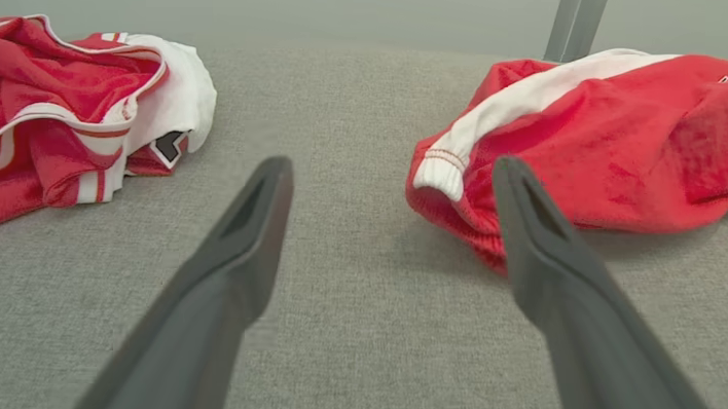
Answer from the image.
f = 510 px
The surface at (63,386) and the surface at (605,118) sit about 26.8 cm from each other.
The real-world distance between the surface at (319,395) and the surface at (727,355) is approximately 18.2 cm.
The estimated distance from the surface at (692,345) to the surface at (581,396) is 20.6 cm.
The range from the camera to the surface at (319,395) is 20.5 cm.
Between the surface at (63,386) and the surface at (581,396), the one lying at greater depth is the surface at (63,386).
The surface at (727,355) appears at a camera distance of 22.7 cm.
